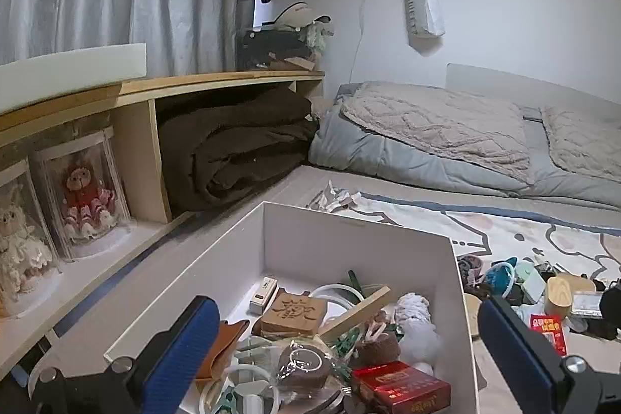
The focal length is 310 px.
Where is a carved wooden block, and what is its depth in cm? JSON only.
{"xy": [294, 311], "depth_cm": 35.1}
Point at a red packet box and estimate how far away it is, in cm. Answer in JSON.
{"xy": [402, 387], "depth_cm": 22.2}
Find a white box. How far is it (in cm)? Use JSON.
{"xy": [359, 236], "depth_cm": 41.2}
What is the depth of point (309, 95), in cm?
138.8
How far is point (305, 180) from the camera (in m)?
0.895
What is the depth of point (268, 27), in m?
1.116
